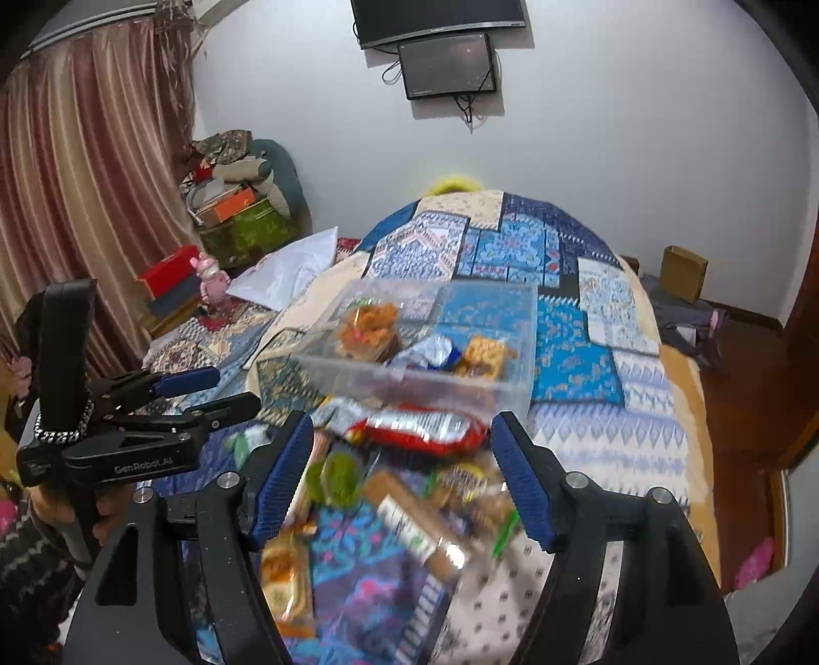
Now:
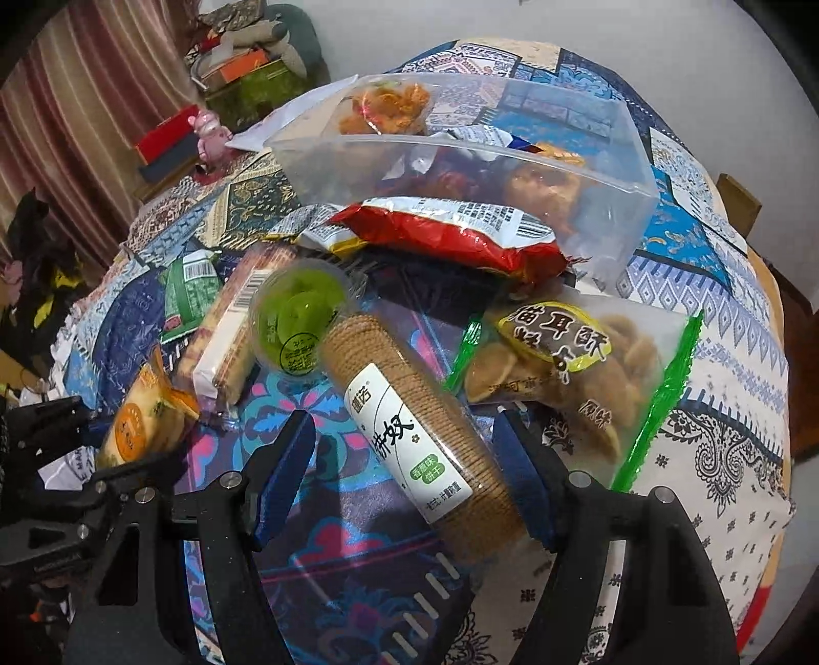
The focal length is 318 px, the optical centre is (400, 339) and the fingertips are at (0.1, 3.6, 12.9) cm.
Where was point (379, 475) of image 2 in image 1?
[393, 549]
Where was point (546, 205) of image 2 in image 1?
[473, 394]
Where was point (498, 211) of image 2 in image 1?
[437, 420]
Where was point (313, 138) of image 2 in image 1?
[325, 360]
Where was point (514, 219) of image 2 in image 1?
[445, 423]
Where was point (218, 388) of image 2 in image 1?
[296, 517]
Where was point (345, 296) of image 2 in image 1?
[363, 468]
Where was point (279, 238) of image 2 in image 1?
[313, 427]
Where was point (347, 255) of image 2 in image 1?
[360, 441]
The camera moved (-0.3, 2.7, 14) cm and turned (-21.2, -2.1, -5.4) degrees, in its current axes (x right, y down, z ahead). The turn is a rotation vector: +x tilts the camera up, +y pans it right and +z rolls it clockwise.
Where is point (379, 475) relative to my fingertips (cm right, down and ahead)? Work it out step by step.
In image 1: (393, 549)
Lens distortion: too large to triangulate
Depth by eye ≈ 12.3 cm
Right of the camera ≈ -0.8 cm
Down from the camera ≈ 5.6 cm
Offset = (right, down, depth) − fingertips = (-0.8, 5.6, 12.3) − (0.1, 3.6, 12.9) = (-0.9, 2.0, -0.6) cm
If I closed now, would that point be between the fingertips? maybe
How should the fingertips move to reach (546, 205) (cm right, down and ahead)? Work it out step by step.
In image 1: (473, 394)
Lens distortion: too large to triangulate
Depth by eye ≈ 14.5 cm
Right of the camera ≈ 7.8 cm
Down from the camera ≈ -7.1 cm
Offset = (right, down, depth) − fingertips = (7.8, -7.1, 14.5) − (0.1, 3.6, 12.9) = (7.7, -10.7, 1.6) cm
If I closed now, would that point be between the fingertips? no
